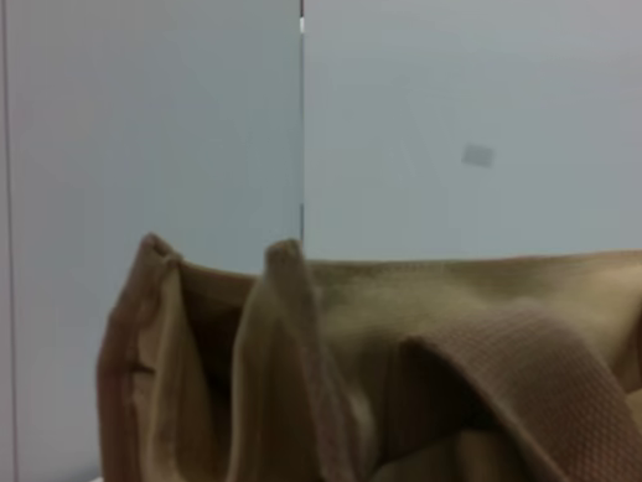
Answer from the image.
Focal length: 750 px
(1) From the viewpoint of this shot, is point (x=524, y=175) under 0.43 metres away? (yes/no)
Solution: No.
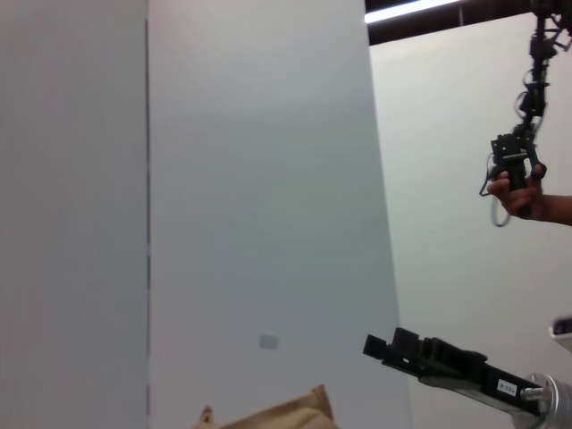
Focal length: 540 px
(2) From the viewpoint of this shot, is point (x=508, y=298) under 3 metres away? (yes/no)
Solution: Yes.
